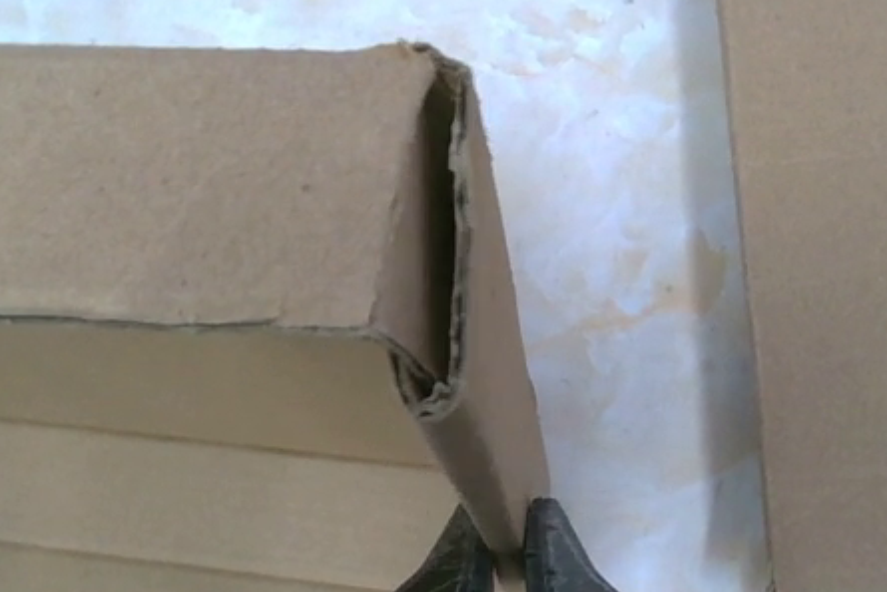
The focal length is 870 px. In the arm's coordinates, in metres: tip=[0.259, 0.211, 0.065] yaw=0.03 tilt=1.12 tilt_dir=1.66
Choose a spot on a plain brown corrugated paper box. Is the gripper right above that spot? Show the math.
Plain brown corrugated paper box: pixel (106, 294)
Spot straight below the gripper: (515, 517)
Gap right in the image ≈ -0.034 m
Gap up in the image ≈ 0.015 m
Image right, in the arm's axes = (cos(yaw), sin(yaw)) = (cos(0.03), sin(0.03)) = (1.000, 0.030)
Image up, in the arm's axes = (-sin(yaw), cos(yaw)) = (-0.030, 1.000)
Move = gap right * image right + gap up * image up = -0.034 * (1.000, 0.030) + 0.015 * (-0.030, 1.000) = (-0.034, 0.014) m
New position = tip + move = (0.259, 0.211) + (-0.034, 0.014) = (0.225, 0.225) m
Distance to move = sqrt((-0.034)^2 + 0.014^2) = 0.037 m
Lined up (within 0.02 m)? 0.037 >= 0.02, so no
